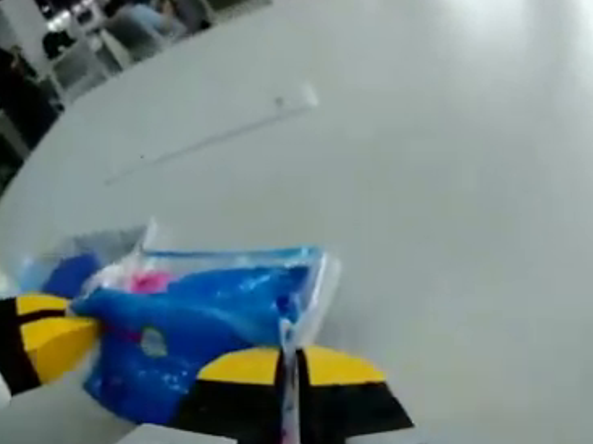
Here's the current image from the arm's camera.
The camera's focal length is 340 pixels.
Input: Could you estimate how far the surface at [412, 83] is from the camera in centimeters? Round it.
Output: 33 centimeters
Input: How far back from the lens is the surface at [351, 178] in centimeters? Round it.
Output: 27 centimeters
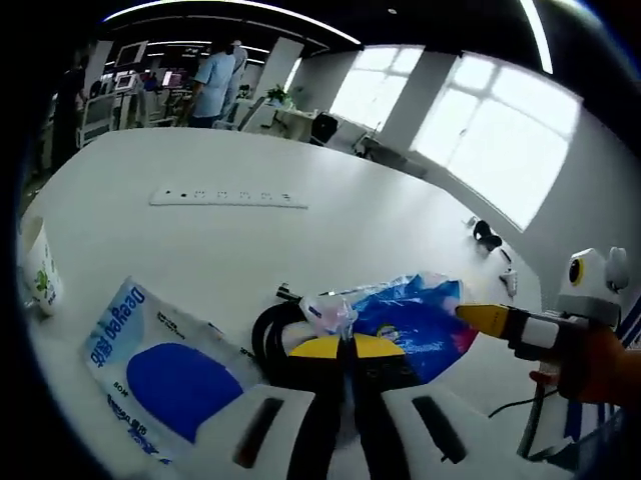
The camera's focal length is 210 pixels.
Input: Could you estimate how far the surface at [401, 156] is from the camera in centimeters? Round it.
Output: 222 centimeters
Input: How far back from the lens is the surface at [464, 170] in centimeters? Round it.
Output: 199 centimeters
